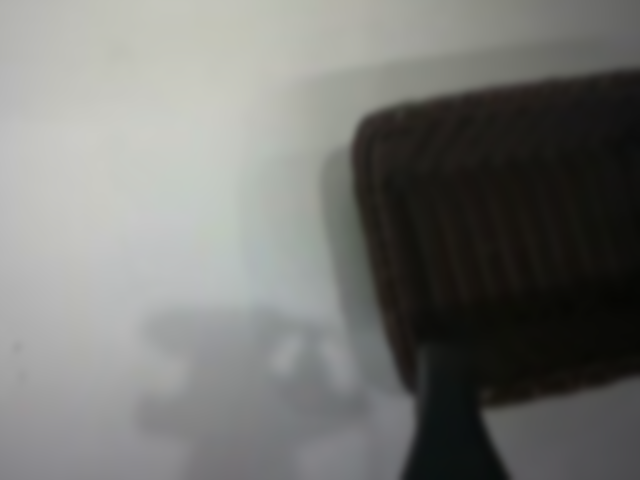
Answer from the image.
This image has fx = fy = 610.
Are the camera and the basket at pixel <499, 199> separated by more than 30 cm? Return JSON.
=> {"estimate": true}
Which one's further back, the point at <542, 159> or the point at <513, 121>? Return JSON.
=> {"estimate": "point at <542, 159>"}
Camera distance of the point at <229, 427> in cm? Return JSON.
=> {"estimate_cm": 44.2}
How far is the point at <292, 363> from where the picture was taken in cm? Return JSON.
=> {"estimate_cm": 45.4}
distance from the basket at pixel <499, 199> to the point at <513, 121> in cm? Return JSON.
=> {"estimate_cm": 7.6}
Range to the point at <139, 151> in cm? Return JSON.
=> {"estimate_cm": 46.2}
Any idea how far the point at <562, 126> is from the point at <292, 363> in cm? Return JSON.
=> {"estimate_cm": 26.3}
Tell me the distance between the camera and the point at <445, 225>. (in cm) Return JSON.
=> {"estimate_cm": 47.4}
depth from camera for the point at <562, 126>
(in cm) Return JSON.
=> {"estimate_cm": 45.0}
